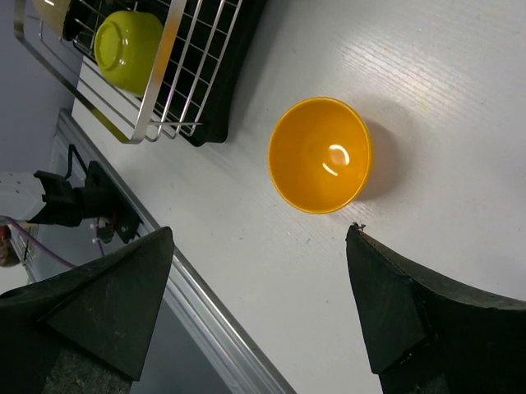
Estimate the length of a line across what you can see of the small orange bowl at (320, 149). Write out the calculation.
Physical span ≈ 11.0 cm
Opposite edges: (299, 208), (342, 101)
Span in pixels = √((342 − 299)² + (208 − 101)²) = 115 px
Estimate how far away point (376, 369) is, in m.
0.104
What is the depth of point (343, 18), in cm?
33.8
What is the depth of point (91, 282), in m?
0.084
